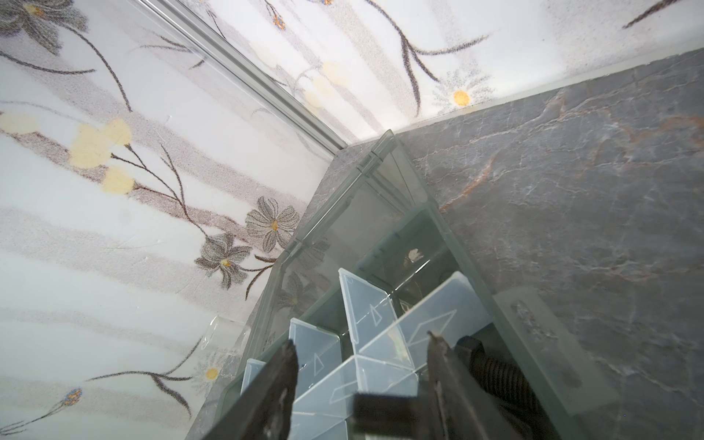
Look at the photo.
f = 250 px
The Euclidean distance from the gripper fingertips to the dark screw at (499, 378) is 74 mm.
